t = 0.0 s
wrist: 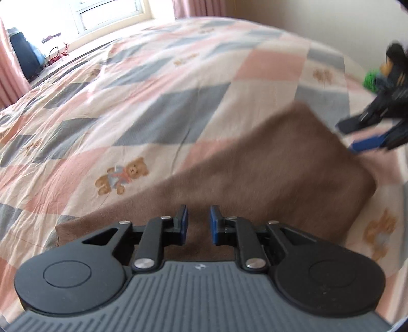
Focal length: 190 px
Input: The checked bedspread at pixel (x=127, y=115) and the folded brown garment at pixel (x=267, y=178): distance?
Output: 28.6 centimetres
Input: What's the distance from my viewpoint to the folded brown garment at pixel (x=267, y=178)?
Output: 20.0 centimetres
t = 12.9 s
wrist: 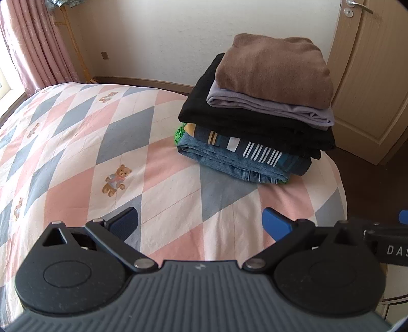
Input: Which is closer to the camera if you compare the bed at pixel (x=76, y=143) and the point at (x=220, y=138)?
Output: the point at (x=220, y=138)
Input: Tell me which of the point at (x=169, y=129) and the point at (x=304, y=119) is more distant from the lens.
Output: the point at (x=169, y=129)
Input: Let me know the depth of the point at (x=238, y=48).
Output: 31.1 centimetres
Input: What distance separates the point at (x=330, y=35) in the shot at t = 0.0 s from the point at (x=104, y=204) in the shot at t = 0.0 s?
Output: 184.3 centimetres
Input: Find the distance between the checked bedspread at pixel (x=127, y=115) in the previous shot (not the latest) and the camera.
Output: 34.8 centimetres
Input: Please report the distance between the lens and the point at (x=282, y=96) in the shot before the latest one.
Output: 31.4 centimetres
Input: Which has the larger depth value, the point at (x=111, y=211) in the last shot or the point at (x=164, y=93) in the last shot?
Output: the point at (x=164, y=93) in the last shot
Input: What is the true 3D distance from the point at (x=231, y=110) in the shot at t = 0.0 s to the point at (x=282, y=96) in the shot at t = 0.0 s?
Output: 10.6 centimetres
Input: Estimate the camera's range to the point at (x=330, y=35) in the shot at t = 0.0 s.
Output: 103.5 centimetres
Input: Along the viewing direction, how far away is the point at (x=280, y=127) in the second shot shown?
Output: 29.7 centimetres
